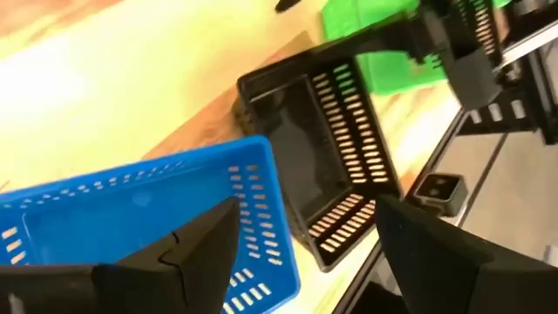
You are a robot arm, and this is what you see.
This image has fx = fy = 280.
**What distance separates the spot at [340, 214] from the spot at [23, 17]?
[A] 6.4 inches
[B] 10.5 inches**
B

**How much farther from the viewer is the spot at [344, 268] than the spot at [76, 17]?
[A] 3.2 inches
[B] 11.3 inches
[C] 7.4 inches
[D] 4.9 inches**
D

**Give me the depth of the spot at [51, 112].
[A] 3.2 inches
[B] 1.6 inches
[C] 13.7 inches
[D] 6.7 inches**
D

